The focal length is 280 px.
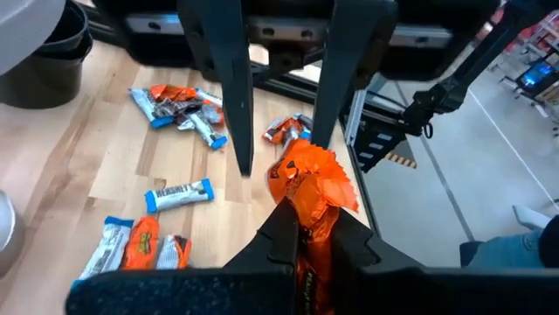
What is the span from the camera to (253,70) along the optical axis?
2.084 feet

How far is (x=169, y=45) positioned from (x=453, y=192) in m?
2.710

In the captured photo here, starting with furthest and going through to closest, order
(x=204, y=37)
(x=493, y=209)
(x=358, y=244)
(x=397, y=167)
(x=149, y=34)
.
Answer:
(x=493, y=209)
(x=397, y=167)
(x=149, y=34)
(x=204, y=37)
(x=358, y=244)

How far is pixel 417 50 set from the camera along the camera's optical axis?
15.0 centimetres

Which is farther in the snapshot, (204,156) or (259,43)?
(204,156)

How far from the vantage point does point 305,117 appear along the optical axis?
2.025 feet

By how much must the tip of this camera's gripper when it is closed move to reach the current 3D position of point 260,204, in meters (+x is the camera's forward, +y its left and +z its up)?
(0.347, 0.044, -0.052)

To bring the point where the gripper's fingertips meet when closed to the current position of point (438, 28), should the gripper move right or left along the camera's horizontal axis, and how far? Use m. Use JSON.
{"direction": "right", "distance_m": 0.066}

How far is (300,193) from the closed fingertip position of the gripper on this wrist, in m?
0.019

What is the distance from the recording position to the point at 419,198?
7.078 feet

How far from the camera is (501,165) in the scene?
307.8 cm

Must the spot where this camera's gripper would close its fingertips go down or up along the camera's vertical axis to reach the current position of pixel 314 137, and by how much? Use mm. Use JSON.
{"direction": "up", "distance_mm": 29}

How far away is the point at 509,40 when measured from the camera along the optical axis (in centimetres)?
59.6

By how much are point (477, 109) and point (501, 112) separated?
1.283ft

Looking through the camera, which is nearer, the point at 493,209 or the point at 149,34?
the point at 149,34

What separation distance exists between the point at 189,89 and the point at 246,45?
0.430 m

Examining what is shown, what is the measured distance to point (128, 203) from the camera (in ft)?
1.219

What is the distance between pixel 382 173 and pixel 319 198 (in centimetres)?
220.0

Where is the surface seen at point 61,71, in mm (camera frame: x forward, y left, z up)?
(369, 291, 117)

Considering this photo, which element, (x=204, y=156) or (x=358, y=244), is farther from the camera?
(x=204, y=156)

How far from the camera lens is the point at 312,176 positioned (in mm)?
94

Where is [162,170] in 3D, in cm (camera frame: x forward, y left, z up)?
(42.1, 17.9, -1.5)

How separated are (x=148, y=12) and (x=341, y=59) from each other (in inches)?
4.05

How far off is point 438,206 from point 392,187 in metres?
0.430

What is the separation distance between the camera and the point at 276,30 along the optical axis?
0.476 ft

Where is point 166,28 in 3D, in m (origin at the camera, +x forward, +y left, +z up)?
(0.146, 0.060, 0.069)

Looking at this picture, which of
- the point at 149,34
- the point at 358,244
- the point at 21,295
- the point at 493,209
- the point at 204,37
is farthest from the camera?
the point at 493,209
